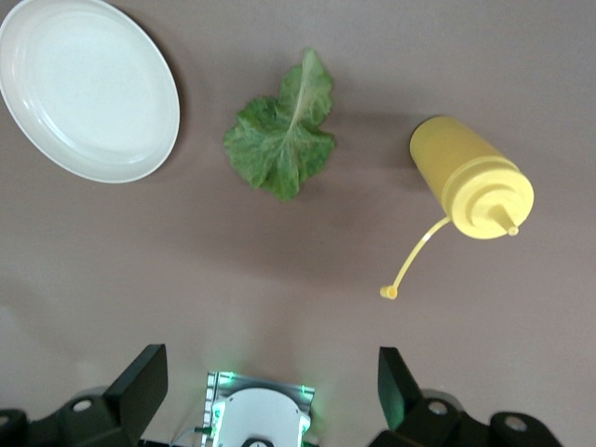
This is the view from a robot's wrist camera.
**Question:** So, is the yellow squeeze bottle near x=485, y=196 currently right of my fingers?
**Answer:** Yes

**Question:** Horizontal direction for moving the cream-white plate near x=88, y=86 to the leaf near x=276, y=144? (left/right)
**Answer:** right

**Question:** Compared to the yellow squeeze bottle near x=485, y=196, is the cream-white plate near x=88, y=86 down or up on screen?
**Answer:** up

